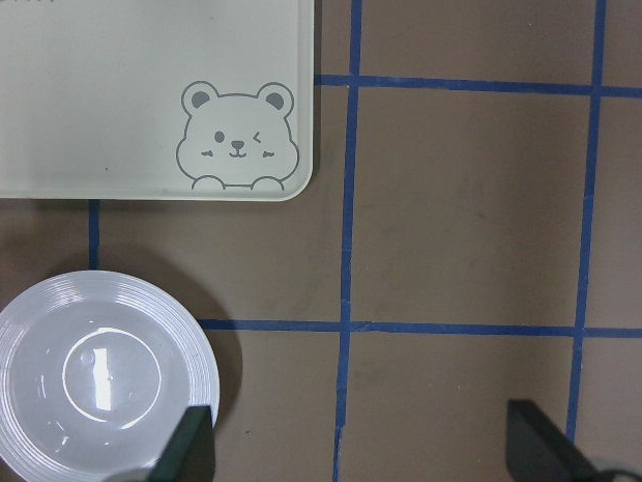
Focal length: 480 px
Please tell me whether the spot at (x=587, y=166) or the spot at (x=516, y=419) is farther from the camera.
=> The spot at (x=587, y=166) is further.
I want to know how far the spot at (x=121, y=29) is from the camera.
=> It's 17.5 inches away.
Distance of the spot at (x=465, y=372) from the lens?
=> The spot at (x=465, y=372) sits about 19.1 inches away.
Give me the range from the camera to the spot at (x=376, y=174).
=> Estimated at 18.3 inches.
